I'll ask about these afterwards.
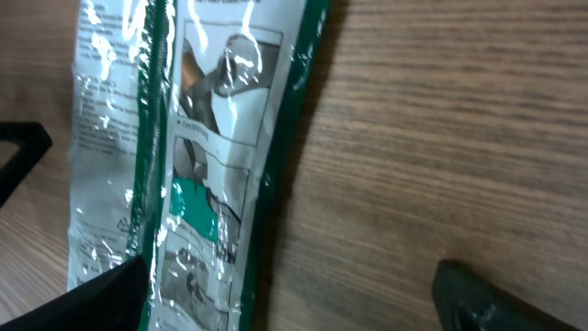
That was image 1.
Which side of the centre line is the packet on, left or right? left
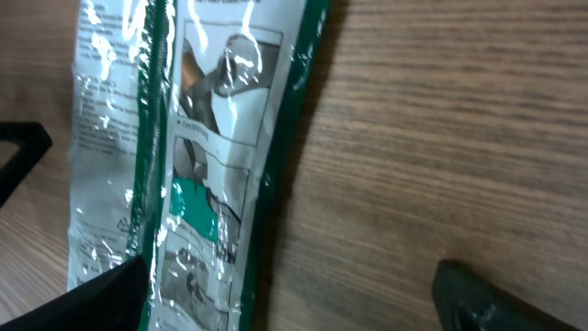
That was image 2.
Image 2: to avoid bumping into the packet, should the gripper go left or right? right
